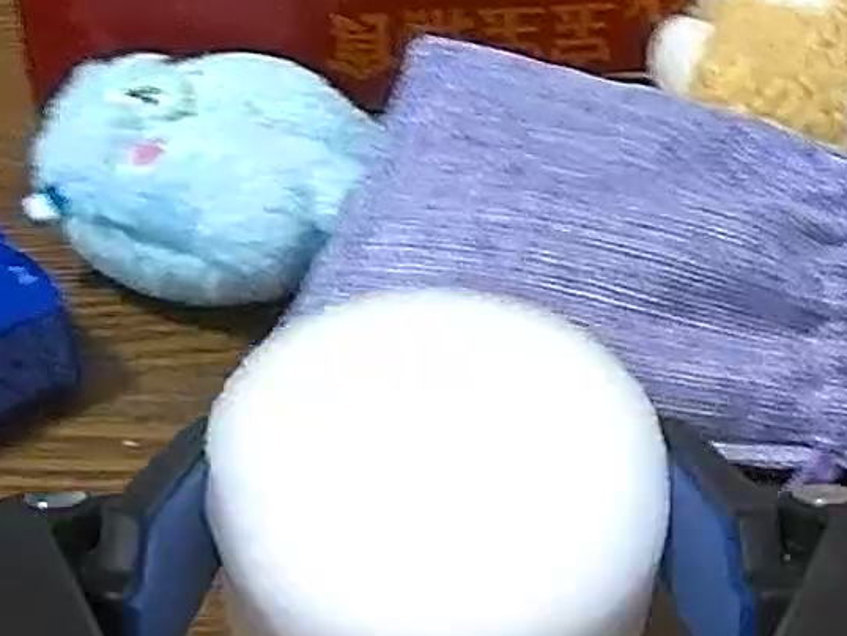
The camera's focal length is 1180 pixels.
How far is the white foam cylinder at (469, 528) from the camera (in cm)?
13.0
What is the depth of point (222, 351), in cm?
25.8
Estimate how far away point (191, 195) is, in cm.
25.4
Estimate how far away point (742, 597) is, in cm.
10.4
